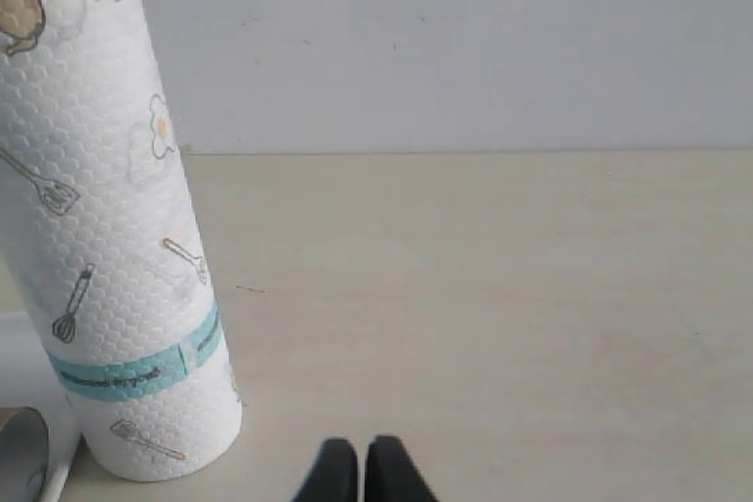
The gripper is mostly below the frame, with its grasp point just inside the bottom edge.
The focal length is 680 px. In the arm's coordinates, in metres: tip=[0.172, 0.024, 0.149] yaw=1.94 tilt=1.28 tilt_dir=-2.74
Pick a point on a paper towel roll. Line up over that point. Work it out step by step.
Paper towel roll: at (50, 96)
Where the gripper would land: below the image
Gap right in the image ≈ -0.105 m
Gap up in the image ≈ 0.150 m
Image right, in the arm's axes = (cos(yaw), sin(yaw)) = (cos(1.94), sin(1.94)) = (-0.361, 0.933)
Image up, in the arm's axes = (-sin(yaw), cos(yaw)) = (-0.933, -0.361)
Move = gap right · image right + gap up · image up = -0.105 · (-0.361, 0.933) + 0.150 · (-0.933, -0.361) = (-0.102, -0.152) m
Target = tip + move = (0.172, 0.024) + (-0.102, -0.152) = (0.070, -0.128) m
Distance to move = √((-0.102)² + (-0.152)²) = 0.183 m
Lined up before moving (within 0.02 m)? 0.183 ≥ 0.02, so no
